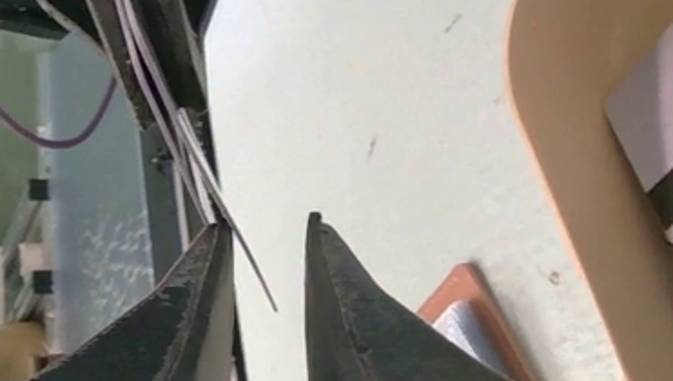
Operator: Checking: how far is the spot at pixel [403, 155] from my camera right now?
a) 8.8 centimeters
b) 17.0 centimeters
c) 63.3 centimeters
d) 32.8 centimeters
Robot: d) 32.8 centimeters
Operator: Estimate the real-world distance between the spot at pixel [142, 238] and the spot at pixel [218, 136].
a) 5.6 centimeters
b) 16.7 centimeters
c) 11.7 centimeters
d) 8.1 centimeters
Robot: b) 16.7 centimeters
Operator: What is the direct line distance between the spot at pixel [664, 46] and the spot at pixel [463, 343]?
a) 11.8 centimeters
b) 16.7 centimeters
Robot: a) 11.8 centimeters
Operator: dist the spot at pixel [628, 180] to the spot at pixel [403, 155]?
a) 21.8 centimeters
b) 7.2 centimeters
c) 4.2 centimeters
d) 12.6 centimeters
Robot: d) 12.6 centimeters
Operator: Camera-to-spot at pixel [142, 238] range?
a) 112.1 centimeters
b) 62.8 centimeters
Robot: b) 62.8 centimeters
